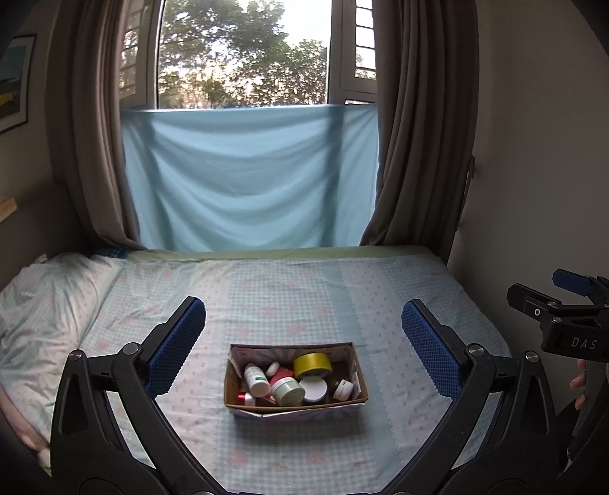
[request] Find how much deeper the blue cloth seen at (247, 179) is than the checked bedsheet seen at (297, 297) in this image.
[reply] 0.273 m
[request] what depth is the white-lidded jar seen at (313, 389) at
[reply] 0.464 m
[request] Estimate depth: the white bottle seen at (255, 379).
[reply] 0.448 m
[request] Which is the closer of the two, the yellow tape roll seen at (313, 363) or the green-lidded jar seen at (288, 390)?
[reply] the green-lidded jar
[request] Give me the range from the camera to pixel (229, 77).
[reply] 0.852 m
[request] What's the depth of pixel (300, 252) in this frame?
[reply] 1.007 m
[request] Is the camera closer to pixel (418, 385) than to pixel (428, 214)?
[reply] yep
[request] How far is pixel (251, 325) from me, looking through this camera?
[reply] 0.677 m
